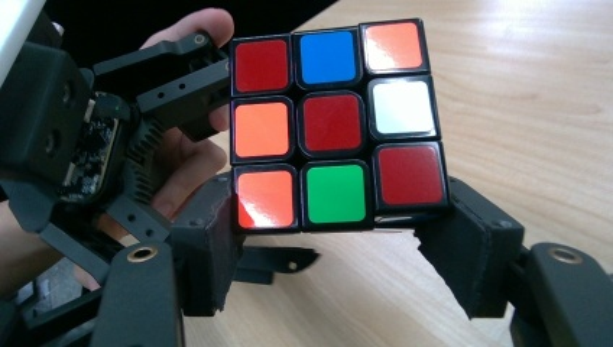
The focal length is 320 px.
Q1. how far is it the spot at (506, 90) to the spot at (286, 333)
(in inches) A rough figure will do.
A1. Estimated: 11 inches.

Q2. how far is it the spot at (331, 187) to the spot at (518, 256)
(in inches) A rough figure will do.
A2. Estimated: 2 inches.

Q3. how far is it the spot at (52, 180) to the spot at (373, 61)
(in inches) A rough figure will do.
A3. Estimated: 5 inches.

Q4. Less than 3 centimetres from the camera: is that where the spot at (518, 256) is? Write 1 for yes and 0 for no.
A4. 0

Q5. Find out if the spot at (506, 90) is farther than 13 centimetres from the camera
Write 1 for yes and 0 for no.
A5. 1

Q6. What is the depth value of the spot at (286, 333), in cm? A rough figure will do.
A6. Close to 19 centimetres.

